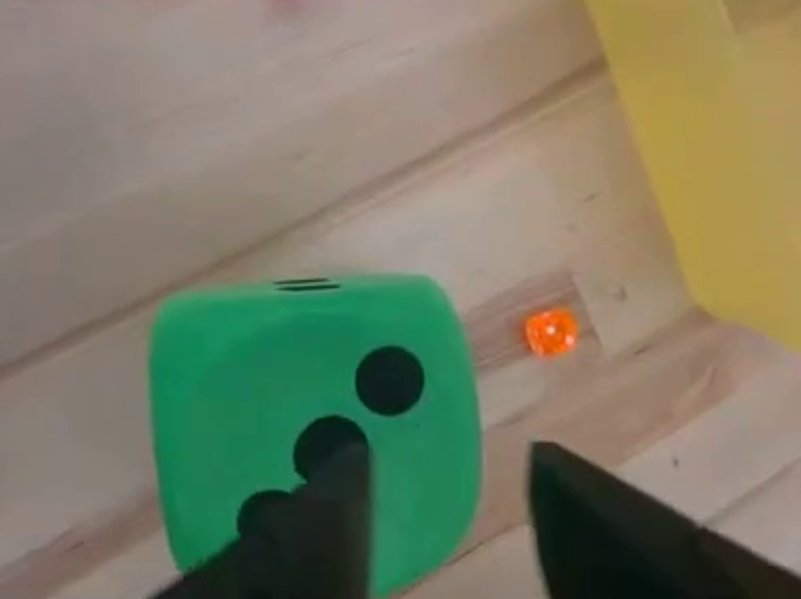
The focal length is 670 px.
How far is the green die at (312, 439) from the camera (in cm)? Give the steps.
Physical span ≈ 7.5 cm
Opposite edges: (156, 450), (478, 429)
Apparent span = √((478 - 156)² + (450 - 429)²) = 323 px
Depth = focal length · physical span / apparent span = 670 · 7.5 / 323 = 15.6 cm
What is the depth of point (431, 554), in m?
0.163
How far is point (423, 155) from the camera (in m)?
0.232
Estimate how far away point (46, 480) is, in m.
0.217
